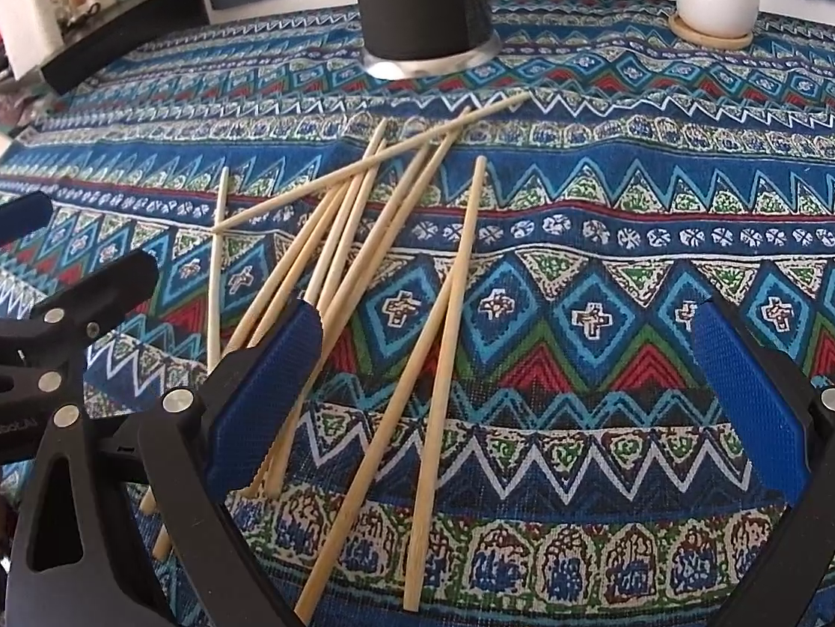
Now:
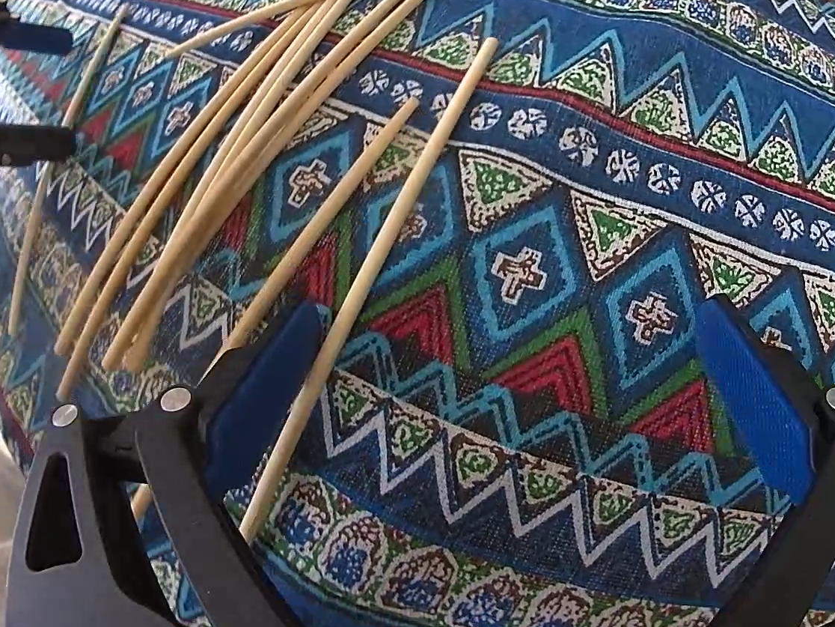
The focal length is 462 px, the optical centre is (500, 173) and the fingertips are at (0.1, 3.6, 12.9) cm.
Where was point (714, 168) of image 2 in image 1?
[688, 221]
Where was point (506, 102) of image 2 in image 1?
[534, 217]
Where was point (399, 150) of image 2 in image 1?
[469, 268]
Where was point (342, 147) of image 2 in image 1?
[420, 277]
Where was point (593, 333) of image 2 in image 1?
[661, 337]
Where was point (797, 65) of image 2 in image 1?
[714, 145]
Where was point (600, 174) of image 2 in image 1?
[616, 247]
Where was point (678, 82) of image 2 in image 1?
[642, 178]
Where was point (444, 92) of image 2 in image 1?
[484, 226]
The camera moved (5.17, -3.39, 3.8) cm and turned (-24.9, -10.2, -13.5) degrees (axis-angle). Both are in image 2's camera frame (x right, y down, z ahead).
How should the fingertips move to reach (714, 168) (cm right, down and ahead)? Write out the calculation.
In image 1: (688, 221)
Lens distortion: too large to triangulate
Depth ≈ 13.5 cm
Right of the camera ≈ 6.8 cm
Down from the camera ≈ -0.2 cm
From the fingertips = (right, down, depth) − fingertips = (6.8, -0.2, 13.5) − (0.1, 3.6, 12.9) = (6.7, -3.8, 0.6) cm
If I closed now, would that point be between the fingertips? no
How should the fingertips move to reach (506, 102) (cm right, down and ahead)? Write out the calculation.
In image 1: (534, 217)
Lens distortion: small
Corrected for the turn = (534, 217) rotated by (24.9, 10.2, 13.5) degrees = (636, 28)
Shift in x = 636 − 506 = 130 px
Pixels from centre = 636 − 500 = 136 px
Depth = (focal length × move right − pixels from centre × move ahead) ÷ shift = (462 × 5.17 − 136 × 3.8) ÷ 130 = (2388.54 − 516.8) ÷ 130 = 1871.74 ÷ 130 = 14.4 cm
Right of the camera = (x − centre x) × depth ÷ focal length = (506 − 500) × 14.4 ÷ 462 = 0.2 cm
Down from the camera = (y − centre y) × depth ÷ focal length = (102 − 173) × 14.4 ÷ 462 = -2.2 cm
From the fingertips = (right, down, depth) − fingertips = (0.2, -2.2, 14.4) − (0.1, 3.6, 12.9) = (0.1, -5.8, 1.5) cm
If I closed now, would that point be between the fingertips? no
